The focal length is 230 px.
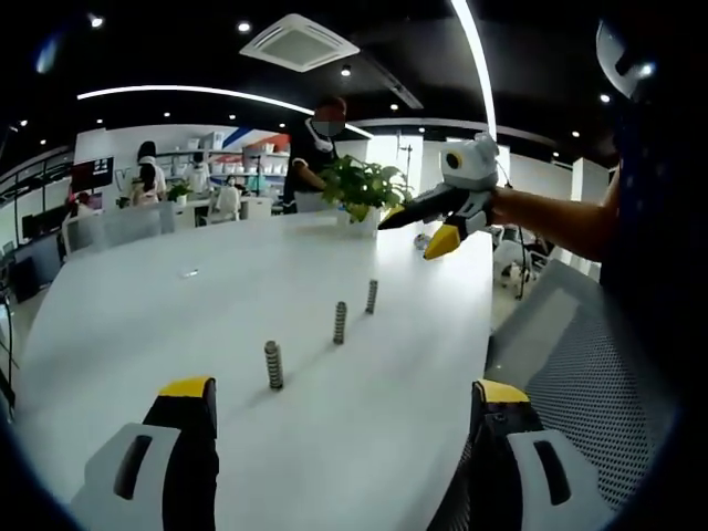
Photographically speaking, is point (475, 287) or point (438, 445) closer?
point (438, 445)

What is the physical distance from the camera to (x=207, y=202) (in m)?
2.645

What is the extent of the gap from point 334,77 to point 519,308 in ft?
15.180

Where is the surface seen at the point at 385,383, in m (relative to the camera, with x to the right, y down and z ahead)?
(0.039, 0.122, 0.237)

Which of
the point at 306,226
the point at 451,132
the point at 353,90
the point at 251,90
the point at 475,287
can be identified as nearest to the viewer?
the point at 475,287

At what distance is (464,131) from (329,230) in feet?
18.059

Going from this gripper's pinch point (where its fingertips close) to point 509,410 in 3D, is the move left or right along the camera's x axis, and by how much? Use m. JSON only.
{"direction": "right", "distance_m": 0.062}

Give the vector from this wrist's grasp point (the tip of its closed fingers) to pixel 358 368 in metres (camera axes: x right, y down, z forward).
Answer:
(0.006, 0.053, 0.142)

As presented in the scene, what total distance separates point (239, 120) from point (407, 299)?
5.853 m

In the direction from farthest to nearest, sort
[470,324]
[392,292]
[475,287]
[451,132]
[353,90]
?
1. [451,132]
2. [353,90]
3. [475,287]
4. [392,292]
5. [470,324]

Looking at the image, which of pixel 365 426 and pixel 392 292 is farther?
pixel 392 292

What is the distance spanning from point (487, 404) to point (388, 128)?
6567 mm

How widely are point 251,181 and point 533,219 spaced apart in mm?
4780

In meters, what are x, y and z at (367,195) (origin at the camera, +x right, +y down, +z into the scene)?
(0.066, -0.297, 0.860)

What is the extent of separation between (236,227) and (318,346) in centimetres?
92.9

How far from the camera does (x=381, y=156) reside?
18.243 feet

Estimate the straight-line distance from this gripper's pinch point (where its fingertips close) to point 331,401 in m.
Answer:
0.118

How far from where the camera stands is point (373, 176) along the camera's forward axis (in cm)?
83.5

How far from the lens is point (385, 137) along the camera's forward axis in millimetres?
5394

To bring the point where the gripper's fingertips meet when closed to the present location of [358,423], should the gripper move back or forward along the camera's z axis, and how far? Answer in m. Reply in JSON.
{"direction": "forward", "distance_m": 0.069}

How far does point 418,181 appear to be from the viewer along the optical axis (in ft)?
17.543

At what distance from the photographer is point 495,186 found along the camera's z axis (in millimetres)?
261

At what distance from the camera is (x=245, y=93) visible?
9.631ft

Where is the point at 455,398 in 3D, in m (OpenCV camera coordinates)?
(0.115, 0.138, 0.212)

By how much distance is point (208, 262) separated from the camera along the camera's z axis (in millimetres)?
542

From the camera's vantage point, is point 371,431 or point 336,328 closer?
point 371,431

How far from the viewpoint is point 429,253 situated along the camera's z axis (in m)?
0.242
